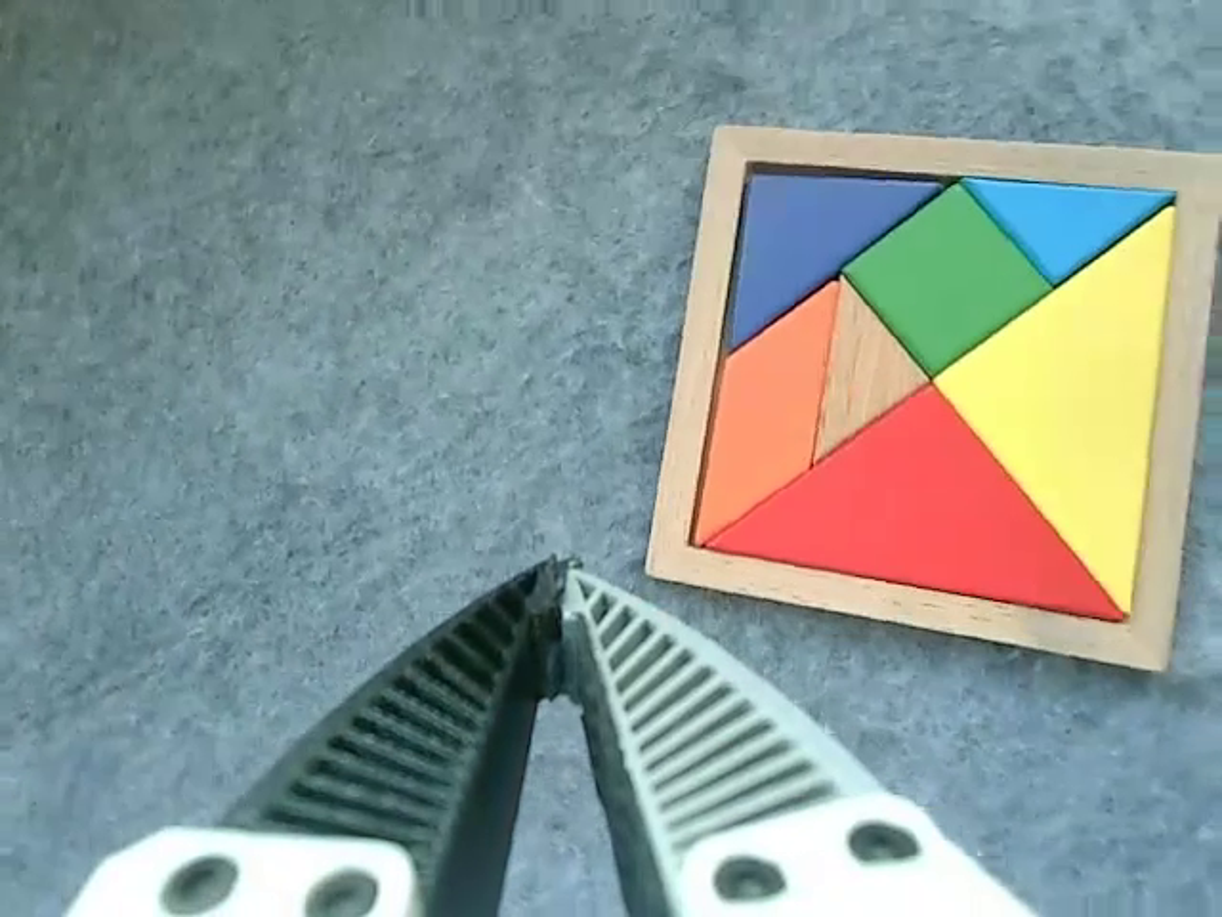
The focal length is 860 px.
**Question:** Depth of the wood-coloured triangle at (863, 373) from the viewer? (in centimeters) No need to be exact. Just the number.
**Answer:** 21

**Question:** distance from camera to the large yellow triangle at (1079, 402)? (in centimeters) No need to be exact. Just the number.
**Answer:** 20

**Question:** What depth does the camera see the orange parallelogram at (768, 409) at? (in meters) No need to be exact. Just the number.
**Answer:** 0.22

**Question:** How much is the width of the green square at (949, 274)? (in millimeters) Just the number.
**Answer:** 35

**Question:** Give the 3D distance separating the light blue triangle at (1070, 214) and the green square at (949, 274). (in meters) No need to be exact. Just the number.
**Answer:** 0.03

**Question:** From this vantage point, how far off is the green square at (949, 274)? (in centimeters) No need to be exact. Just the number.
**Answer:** 21

